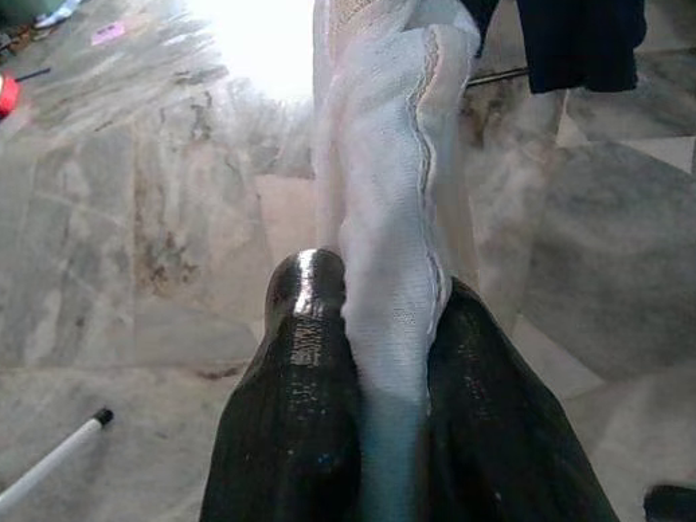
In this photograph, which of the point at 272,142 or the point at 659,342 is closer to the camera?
the point at 659,342

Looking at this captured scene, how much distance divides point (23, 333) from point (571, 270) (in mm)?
1058

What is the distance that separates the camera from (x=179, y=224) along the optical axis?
1.186 m

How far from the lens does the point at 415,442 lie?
63 millimetres

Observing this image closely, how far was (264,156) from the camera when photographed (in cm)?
127.6

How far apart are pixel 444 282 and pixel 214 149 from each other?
52.69 inches

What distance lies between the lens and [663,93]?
3.702 ft

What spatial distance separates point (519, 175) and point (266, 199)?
528 millimetres

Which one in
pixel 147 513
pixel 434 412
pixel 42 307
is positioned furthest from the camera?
pixel 42 307

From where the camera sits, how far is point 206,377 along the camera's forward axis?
3.077ft

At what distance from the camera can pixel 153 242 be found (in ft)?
3.840

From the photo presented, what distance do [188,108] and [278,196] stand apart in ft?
1.619

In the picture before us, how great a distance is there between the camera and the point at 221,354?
0.959 meters

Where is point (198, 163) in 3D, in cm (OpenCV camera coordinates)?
(-36.3, -24.0, 130.9)

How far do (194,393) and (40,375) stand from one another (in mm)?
329

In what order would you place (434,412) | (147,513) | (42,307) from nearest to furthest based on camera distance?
(434,412) < (147,513) < (42,307)

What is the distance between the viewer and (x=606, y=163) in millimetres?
1058

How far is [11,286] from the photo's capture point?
3.872 ft

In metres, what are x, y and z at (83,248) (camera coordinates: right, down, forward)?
(-0.591, -0.028, 1.206)

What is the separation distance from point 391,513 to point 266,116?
138.8 cm

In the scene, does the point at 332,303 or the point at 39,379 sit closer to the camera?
the point at 332,303

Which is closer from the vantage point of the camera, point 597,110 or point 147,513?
point 147,513

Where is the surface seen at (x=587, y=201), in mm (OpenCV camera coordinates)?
(445, -111, 1016)
